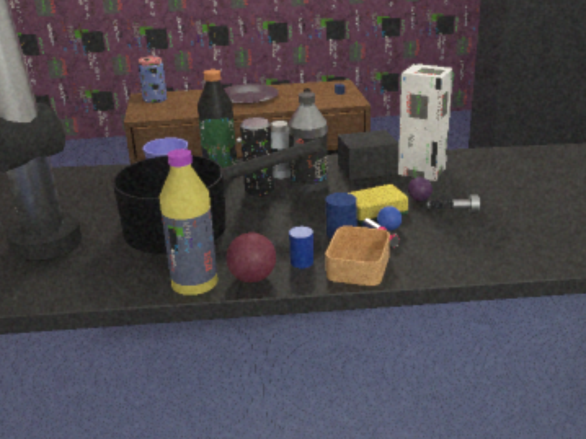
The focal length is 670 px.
**Give the depth of the ball at pixel x=250, y=257 relative to the camera. [cm] Leave out the unit.**
93.0

**Tell me the distance between the camera and the can at pixel x=255, y=147. [cm] Leave out the unit.**
116.8

**i need the depth for the cylinder at pixel x=340, y=212
[cm] Leave out the unit.**
104.4

**Judging by depth only, is the surface at x=258, y=139 nearer to the viewer than the surface at x=191, y=141?**
Yes

**Estimate the distance between the camera and the surface at x=142, y=226. [cm] Leave out the unit.**
103.6

**Of the two, the surface at x=108, y=201 and the surface at x=71, y=232, which one is farther back?**
surface at x=108, y=201

**From this vantage point, how far off is the surface at x=204, y=206, in cm? Leave out the unit.**
90.6

